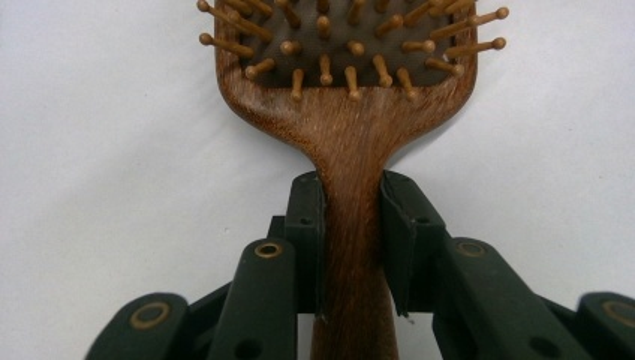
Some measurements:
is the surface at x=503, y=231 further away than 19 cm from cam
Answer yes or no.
No
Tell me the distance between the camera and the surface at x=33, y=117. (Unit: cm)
About 12.1 cm
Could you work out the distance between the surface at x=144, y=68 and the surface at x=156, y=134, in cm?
About 2.6 cm
